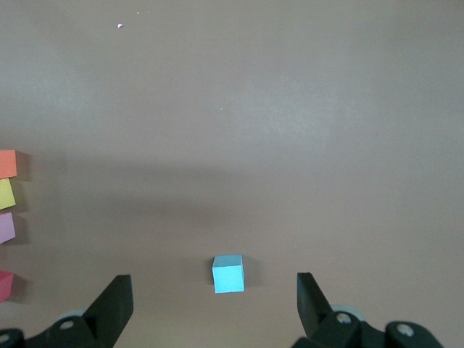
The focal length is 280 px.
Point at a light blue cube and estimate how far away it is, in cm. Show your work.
Location: (228, 266)
Edge pixels: (227, 255), (229, 291)
Apparent size = √((229 - 227)² + (291 - 255)²) = 36 px
True size ≈ 7.5 cm
Depth = focal length · true size / apparent size = 280 · 7.5 / 36 = 58.3 cm
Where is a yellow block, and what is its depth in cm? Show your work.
Location: (7, 199)
Edge pixels: (7, 178), (7, 206)
Apparent size = 206 - 178 = 28 px
True size ≈ 6.4 cm
Depth = focal length · true size / apparent size = 280 · 6.4 / 28 = 64.0 cm
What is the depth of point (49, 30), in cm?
58.4
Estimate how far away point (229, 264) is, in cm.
59.6
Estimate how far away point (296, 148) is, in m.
0.599
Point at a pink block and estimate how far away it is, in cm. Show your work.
Location: (7, 228)
Edge pixels: (7, 213), (7, 240)
Apparent size = 240 - 213 = 27 px
True size ≈ 6.2 cm
Depth = focal length · true size / apparent size = 280 · 6.2 / 27 = 64.3 cm
